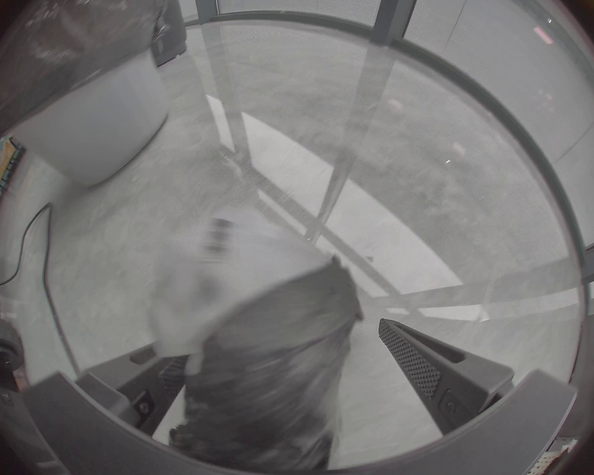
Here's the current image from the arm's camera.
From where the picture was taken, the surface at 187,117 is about 6.8 in away.
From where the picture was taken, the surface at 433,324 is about 4.3 in away.
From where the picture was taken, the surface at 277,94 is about 7.4 in away.
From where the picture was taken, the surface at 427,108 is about 8.2 in away.
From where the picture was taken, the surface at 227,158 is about 5.9 in away.
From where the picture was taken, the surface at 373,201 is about 5.5 in away.
